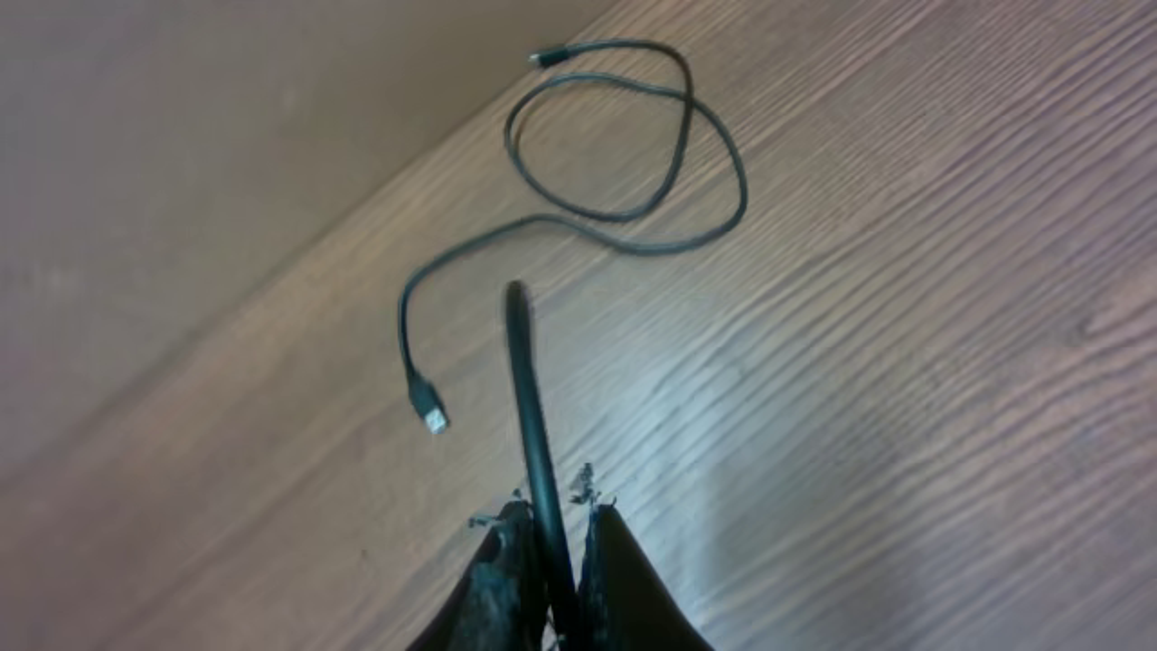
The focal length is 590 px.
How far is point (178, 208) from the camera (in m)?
0.38
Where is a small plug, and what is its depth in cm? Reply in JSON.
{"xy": [423, 396], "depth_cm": 40.6}
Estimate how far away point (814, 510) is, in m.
0.33
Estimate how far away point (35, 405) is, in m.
0.44
